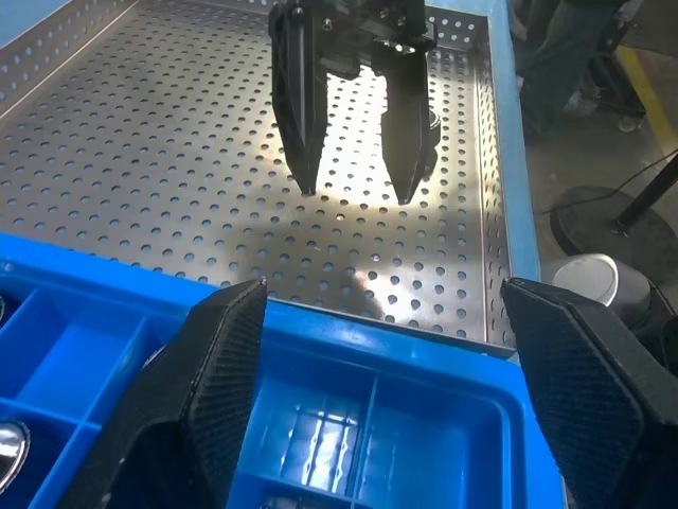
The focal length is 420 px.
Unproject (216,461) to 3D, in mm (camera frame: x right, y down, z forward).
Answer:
(-21, 34, 69)

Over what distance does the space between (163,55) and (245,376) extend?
17.29 inches

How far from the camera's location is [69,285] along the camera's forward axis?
196 mm

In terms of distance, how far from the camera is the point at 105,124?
0.348m

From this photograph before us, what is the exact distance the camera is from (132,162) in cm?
32.7

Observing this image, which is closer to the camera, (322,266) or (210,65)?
(322,266)

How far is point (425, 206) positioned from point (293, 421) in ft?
0.625

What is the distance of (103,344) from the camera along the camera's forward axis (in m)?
0.213

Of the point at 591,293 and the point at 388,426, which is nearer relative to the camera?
the point at 388,426

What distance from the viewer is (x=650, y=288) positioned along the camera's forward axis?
367 millimetres

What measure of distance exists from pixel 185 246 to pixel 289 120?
0.138 m

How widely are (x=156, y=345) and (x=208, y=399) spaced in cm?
16.0

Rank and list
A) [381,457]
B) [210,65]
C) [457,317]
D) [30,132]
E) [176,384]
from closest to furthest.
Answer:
[176,384]
[381,457]
[457,317]
[30,132]
[210,65]

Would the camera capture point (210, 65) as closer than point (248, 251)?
No

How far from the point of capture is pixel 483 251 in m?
0.292

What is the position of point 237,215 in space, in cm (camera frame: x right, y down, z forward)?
(-7.3, -3.1, 29.7)

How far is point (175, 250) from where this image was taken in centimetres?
27.6

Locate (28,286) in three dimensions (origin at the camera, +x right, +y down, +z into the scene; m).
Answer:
(-0.155, 0.014, 0.202)

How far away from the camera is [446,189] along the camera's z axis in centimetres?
33.0

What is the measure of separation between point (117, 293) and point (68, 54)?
0.348 m

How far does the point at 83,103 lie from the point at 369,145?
0.260 metres

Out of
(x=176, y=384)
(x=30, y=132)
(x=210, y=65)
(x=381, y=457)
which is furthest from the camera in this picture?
(x=210, y=65)

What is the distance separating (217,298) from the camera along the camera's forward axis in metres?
0.088
